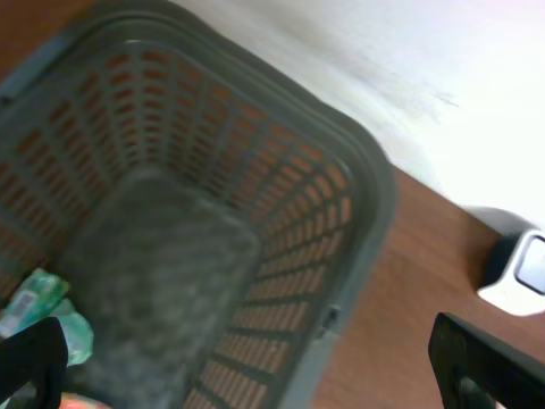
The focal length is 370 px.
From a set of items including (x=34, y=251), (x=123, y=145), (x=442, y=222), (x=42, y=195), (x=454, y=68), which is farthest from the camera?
(x=442, y=222)

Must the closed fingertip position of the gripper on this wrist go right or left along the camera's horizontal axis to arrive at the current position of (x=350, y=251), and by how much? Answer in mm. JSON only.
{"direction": "right", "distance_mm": 67}

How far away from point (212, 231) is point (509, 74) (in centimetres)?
43.2

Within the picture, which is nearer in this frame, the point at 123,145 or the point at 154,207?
the point at 123,145

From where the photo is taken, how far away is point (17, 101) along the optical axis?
0.26 m

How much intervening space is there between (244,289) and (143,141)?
0.23 m

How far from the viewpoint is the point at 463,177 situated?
2.146ft

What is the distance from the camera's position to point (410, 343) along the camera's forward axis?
590mm

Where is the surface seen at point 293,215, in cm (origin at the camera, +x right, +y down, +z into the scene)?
(2.4, 1.3, 43.5)

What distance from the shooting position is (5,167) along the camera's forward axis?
27.8cm

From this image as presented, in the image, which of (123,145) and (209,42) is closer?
(209,42)

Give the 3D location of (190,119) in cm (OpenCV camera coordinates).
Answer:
(-9.2, -9.4, 40.5)

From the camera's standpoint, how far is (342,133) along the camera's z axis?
0.33 metres

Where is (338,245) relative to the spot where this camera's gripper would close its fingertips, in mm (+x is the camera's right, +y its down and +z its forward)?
(62, 1, 218)

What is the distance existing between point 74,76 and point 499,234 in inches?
29.41

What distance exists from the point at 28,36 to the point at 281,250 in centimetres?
49.5

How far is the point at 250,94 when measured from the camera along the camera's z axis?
33.5 cm

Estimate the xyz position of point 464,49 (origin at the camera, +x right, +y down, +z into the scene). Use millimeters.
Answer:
(240, -195, 475)

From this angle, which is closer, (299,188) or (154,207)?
(299,188)

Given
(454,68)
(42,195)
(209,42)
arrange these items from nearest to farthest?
(209,42) → (42,195) → (454,68)

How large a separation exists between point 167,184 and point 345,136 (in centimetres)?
29.5

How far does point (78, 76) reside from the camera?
0.977 feet

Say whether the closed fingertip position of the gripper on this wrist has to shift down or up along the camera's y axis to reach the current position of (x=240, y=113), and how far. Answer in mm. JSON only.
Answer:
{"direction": "up", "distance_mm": 123}

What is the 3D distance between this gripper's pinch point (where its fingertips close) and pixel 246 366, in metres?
0.26

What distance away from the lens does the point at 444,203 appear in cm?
70.6

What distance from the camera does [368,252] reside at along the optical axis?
29.1cm

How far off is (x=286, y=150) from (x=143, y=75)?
16.1 cm
